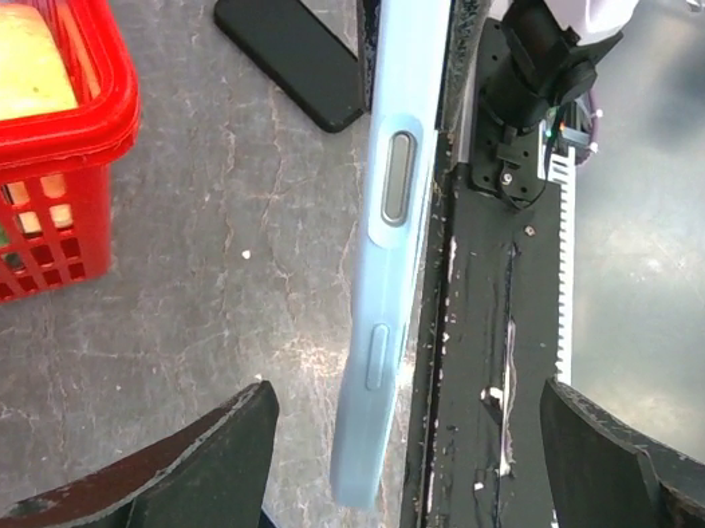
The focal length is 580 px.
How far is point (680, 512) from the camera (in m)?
0.074
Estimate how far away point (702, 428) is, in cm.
57.3
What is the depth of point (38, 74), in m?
0.254
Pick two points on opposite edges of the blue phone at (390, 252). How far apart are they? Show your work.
Physical span ≈ 1.3 cm
Edge pixels: (357, 249), (420, 255)
Span in pixels = √((420 − 357)² + (255 − 249)²) = 63 px
